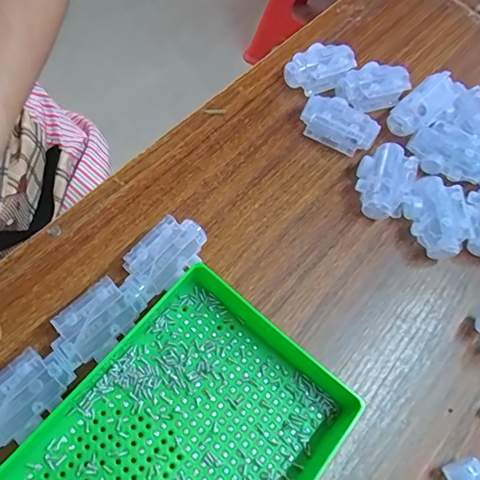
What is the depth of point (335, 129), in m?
0.411
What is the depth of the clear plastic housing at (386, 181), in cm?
40.4
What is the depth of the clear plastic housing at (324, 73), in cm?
45.1
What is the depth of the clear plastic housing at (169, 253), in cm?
35.0
